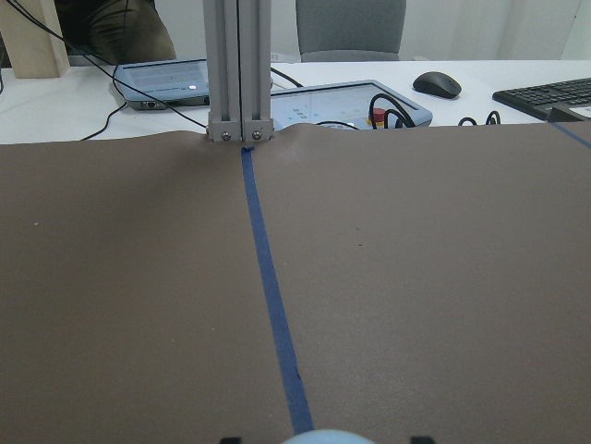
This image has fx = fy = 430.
Which is at a greater distance from the camera, the spot at pixel (126, 318) or the spot at pixel (401, 393)? Tell me briefly.

The spot at pixel (126, 318) is the more distant one.

Distance of the spot at pixel (439, 277) from the lens? Report lengths in cm. Tell me briefly.

30.0cm.

Checking: how far is the spot at pixel (201, 225) from the spot at pixel (506, 242)? Report lengths in cm. Tell me briefly.

24.1cm or so.

Check whether the distance from the camera to the spot at pixel (350, 76) is below 50cm. Answer yes or no.

No

